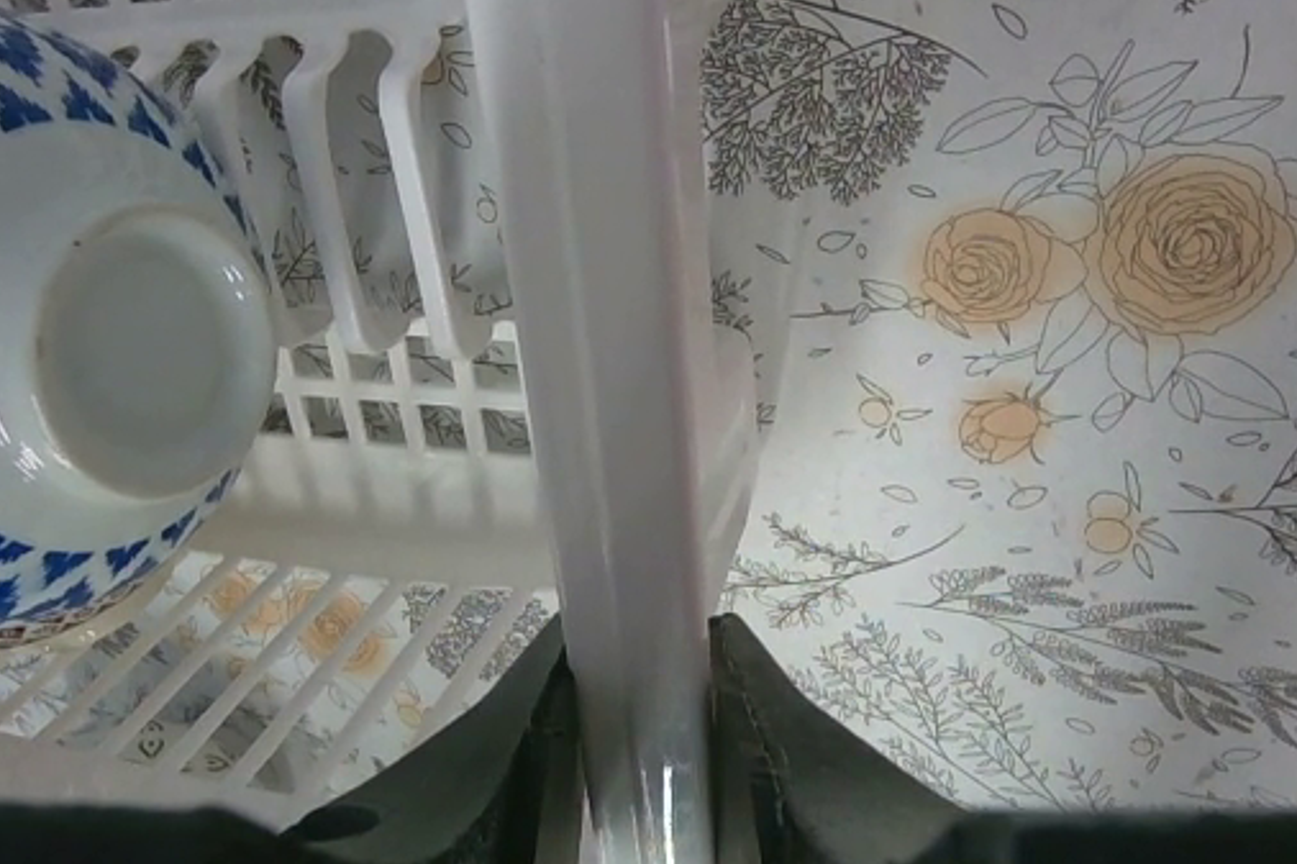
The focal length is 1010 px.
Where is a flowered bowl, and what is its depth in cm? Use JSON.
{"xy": [49, 339], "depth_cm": 15.1}
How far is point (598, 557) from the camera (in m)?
0.109
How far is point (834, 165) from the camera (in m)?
0.225
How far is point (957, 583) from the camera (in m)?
0.266
